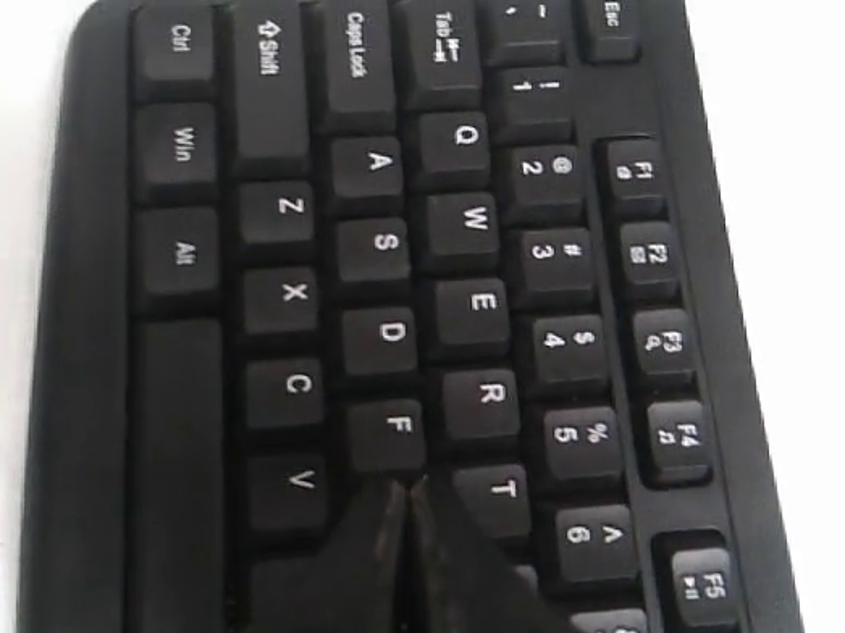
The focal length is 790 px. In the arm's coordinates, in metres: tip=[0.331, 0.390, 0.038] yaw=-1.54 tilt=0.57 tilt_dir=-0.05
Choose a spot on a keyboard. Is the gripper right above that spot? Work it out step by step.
Keyboard: at (380, 243)
Where the gripper would land: (392, 567)
Offset right in the image ≈ -0.003 m
Offset up in the image ≈ 0.065 m
Image right, in the arm's axes = (cos(yaw), sin(yaw)) = (cos(-1.54), sin(-1.54)) = (0.031, -1.000)
Image up, in the arm's axes = (-sin(yaw), cos(yaw)) = (1.000, 0.031)
Move = offset right * image right + offset up * image up = -0.003 * (0.031, -1.000) + 0.065 * (1.000, 0.031) = (0.065, 0.005) m
Goal = tip + move = (0.331, 0.390) + (0.065, 0.005) = (0.396, 0.395) m
Length of the move = sqrt(0.065^2 + 0.005^2) = 0.065 m
Lined up (within 0.02 m)? 0.065 >= 0.02, so no
